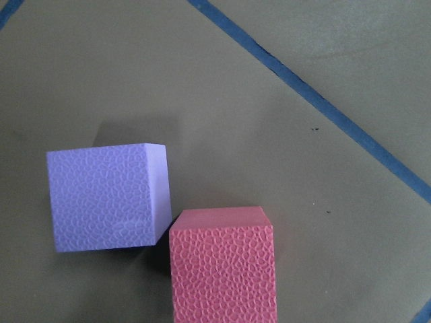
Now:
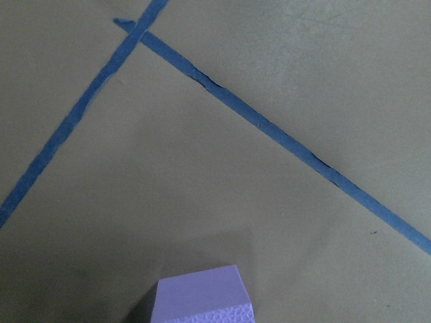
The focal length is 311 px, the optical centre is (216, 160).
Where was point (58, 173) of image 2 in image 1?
out of view
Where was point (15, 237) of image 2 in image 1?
out of view
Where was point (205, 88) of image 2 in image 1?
out of view
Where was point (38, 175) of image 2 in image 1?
out of view
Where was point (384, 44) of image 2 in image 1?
out of view
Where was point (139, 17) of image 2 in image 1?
out of view
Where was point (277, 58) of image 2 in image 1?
out of view
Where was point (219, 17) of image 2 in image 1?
out of view
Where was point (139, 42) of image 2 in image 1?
out of view
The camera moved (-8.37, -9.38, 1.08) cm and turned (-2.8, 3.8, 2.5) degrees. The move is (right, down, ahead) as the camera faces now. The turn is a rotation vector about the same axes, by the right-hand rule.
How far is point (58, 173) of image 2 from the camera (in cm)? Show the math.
Same point in image 1: out of view, so can't triangulate
Estimated depth ≈ 21.8 cm
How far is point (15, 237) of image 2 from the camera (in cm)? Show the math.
Same point in image 1: out of view, so can't triangulate
Estimated depth ≈ 22.0 cm
